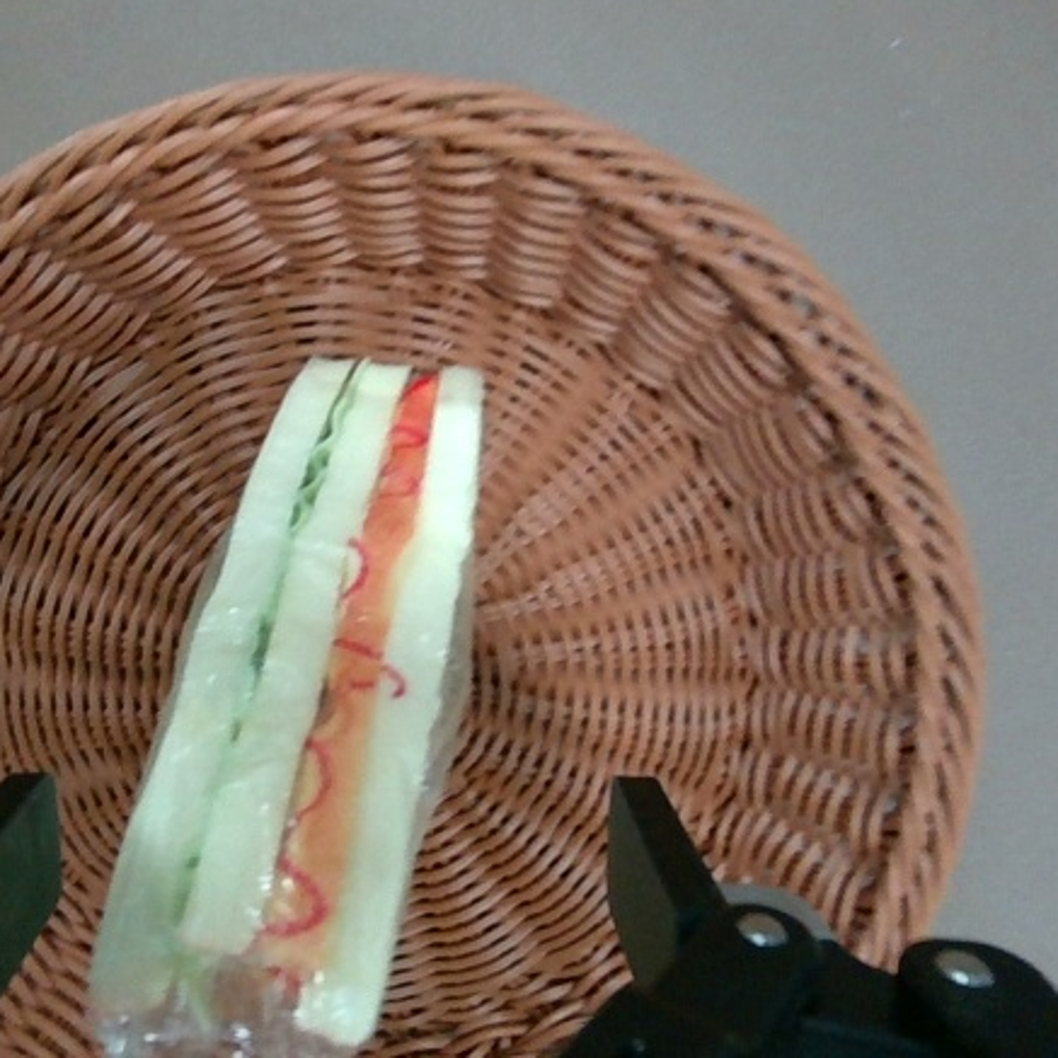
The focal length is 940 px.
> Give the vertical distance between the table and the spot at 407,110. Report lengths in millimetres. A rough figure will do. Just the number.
55
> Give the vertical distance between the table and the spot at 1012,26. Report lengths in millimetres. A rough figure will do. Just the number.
0
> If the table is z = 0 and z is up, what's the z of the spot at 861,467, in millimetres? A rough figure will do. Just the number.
56
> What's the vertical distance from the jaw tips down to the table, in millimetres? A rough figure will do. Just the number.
109
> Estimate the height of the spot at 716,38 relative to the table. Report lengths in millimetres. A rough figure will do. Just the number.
0
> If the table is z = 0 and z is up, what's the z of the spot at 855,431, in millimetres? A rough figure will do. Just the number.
58
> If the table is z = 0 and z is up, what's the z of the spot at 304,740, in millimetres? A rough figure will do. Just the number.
103
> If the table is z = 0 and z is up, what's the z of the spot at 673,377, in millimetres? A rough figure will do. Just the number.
21
